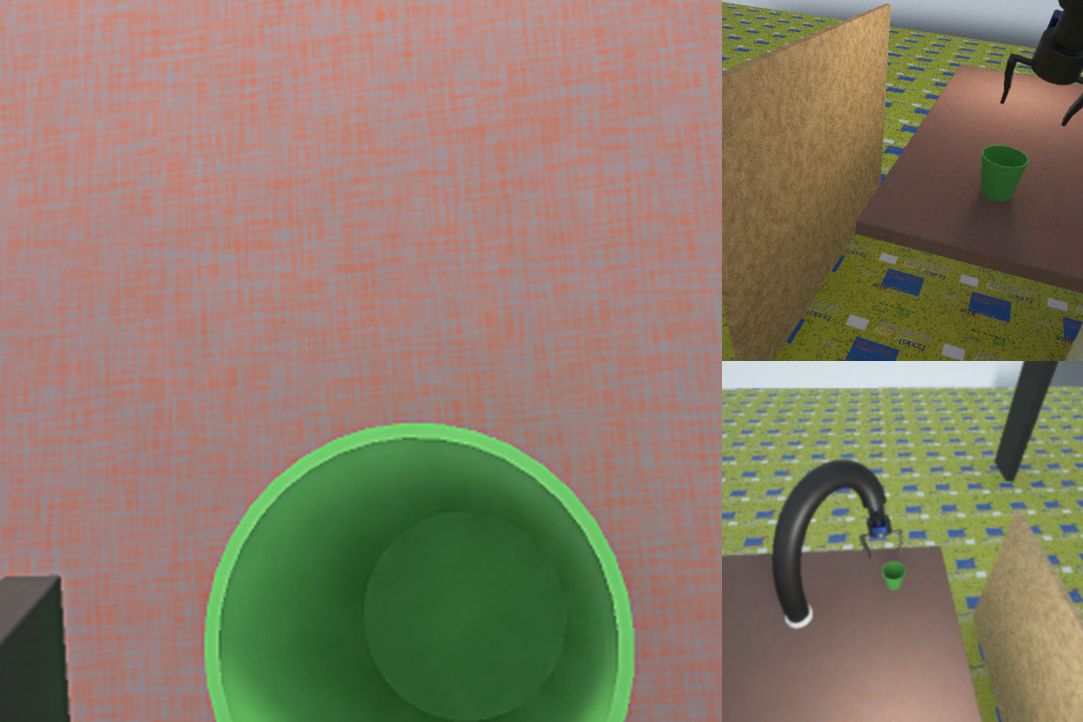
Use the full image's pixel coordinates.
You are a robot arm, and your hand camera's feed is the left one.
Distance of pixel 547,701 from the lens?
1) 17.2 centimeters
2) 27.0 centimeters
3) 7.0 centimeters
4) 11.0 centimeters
2)
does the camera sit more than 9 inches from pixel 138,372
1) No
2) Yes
2)
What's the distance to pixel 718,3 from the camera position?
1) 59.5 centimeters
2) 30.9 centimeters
2)
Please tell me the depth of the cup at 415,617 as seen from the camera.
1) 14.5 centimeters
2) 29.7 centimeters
2)
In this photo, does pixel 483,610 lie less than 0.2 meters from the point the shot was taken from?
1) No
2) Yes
1)
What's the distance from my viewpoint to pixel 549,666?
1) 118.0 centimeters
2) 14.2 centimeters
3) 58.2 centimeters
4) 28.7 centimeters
4)
